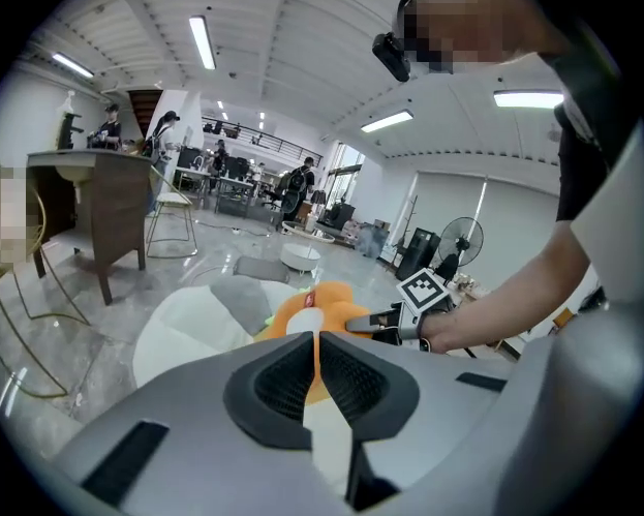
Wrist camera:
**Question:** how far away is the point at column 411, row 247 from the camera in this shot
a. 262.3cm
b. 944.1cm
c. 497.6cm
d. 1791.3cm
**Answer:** a

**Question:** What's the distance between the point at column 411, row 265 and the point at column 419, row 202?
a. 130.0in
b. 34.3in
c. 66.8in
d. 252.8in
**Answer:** c

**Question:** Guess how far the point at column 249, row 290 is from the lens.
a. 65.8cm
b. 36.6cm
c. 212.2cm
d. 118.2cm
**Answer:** a

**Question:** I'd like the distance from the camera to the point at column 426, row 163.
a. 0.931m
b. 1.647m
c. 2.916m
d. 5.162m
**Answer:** c

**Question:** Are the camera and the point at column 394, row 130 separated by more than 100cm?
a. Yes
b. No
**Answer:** a

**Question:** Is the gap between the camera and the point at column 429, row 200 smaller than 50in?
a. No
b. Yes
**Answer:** a

